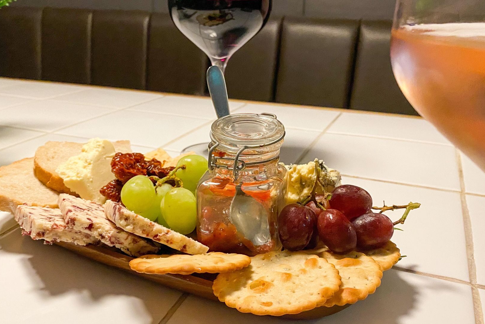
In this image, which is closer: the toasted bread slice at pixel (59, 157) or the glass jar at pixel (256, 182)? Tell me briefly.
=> I'd say the glass jar.
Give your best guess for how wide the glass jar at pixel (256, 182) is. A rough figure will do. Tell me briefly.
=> I'd estimate 55 mm.
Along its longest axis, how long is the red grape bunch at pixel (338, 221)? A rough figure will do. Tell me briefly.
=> around 90 mm
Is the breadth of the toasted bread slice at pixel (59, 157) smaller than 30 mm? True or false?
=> False
